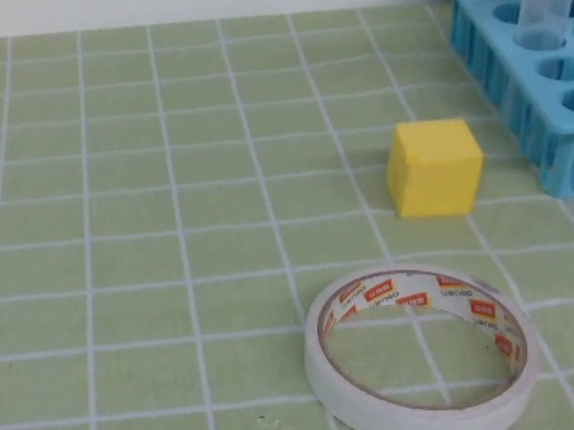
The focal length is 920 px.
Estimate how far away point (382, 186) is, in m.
0.505
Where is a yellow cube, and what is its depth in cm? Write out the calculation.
Location: (434, 169)
Edges: (435, 121), (435, 215)
Size in the image = 215 − 121 = 94 px
Real size ≈ 4.9 cm
Distance from the camera = focal length × real size / size in the image = 920 × 4.9 / 94 = 48.0 cm
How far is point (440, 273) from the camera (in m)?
0.419
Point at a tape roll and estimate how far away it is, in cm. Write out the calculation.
Location: (444, 427)
Edges: (305, 340), (535, 373)
Size in the image = √((535 − 305)² + (373 − 340)²) = 232 px
Real size ≈ 9.1 cm
Distance from the camera = focal length × real size / size in the image = 920 × 9.1 / 232 = 36.1 cm
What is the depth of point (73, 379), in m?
0.408
